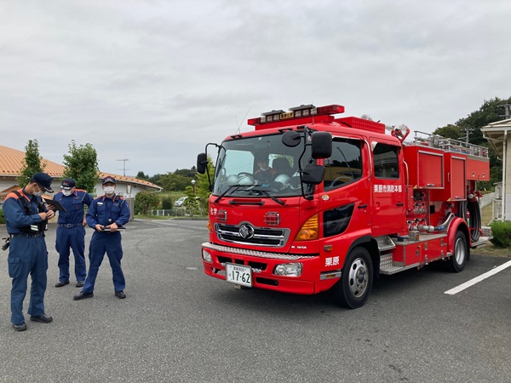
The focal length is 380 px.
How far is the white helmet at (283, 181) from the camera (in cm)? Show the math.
Edges: (274, 180), (289, 180)
Real span ≈ 19.4 cm
Span in the image = 289 - 274 = 15 px
Distance = focal length × real span / span in the image = 380 × 19.4 / 15 = 491.5 cm
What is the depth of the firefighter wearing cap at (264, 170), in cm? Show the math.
Edges: (264, 158), (264, 183)
Real span ≈ 32.6 cm
Span in the image = 183 - 158 = 25 px
Distance = focal length × real span / span in the image = 380 × 32.6 / 25 = 495.5 cm
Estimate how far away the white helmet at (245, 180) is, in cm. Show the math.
Edges: (238, 180), (255, 181)
Real span ≈ 21.8 cm
Span in the image = √((255 - 238)² + (181 - 180)²) = 17 px
Distance = focal length × real span / span in the image = 380 × 21.8 / 17 = 487.3 cm
